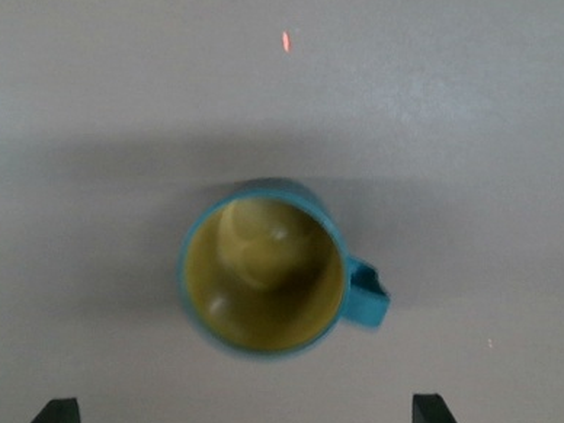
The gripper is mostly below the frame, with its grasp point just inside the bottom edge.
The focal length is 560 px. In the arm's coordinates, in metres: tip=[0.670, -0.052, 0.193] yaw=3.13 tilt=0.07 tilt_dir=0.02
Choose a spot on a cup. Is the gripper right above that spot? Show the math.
Cup: at (263, 272)
Spot straight below the gripper: (285, 259)
Offset right in the image: about -0.014 m
Offset up in the image: about -0.008 m
Image right, in the arm's axes = (cos(yaw), sin(yaw)) = (cos(3.13), sin(3.13)) = (-1.000, 0.012)
Image up, in the arm's axes = (-sin(yaw), cos(yaw)) = (-0.012, -1.000)
Move = offset right * image right + offset up * image up = -0.014 * (-1.000, 0.012) + (-0.008) * (-0.012, -1.000) = (0.014, 0.008) m
Target = tip + move = (0.670, -0.052) + (0.014, 0.008) = (0.684, -0.044) m
Distance to move = sqrt(0.014^2 + 0.008^2) = 0.016 m
Lined up (within 0.02 m)? 0.016 < 0.02, so yes
